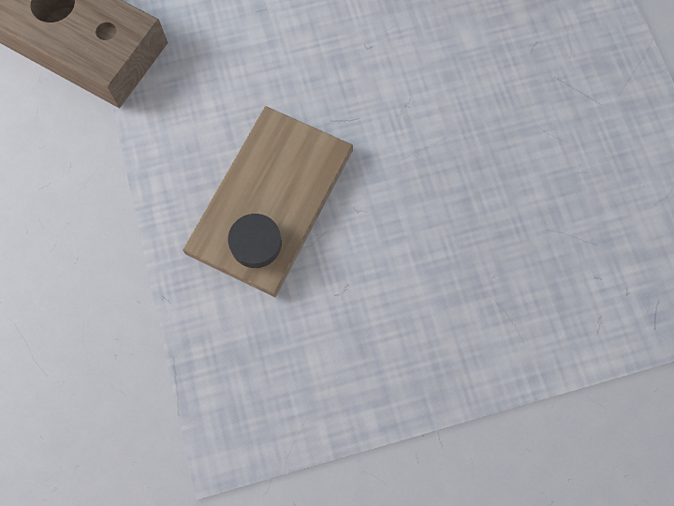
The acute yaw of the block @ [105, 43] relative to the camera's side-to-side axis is 30°.
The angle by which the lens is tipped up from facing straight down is 17°.
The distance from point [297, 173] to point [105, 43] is 11.8 centimetres.
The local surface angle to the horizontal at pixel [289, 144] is 0°.
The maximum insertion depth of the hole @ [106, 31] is 0.4 centimetres.
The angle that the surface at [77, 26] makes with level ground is 0°.
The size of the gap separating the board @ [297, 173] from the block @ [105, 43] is 6.8 centimetres.
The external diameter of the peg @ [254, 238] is 2.5 centimetres.
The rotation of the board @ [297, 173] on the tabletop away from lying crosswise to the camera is 64°.
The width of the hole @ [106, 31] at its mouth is 1.1 centimetres.
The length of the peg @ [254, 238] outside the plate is 0.8 centimetres.
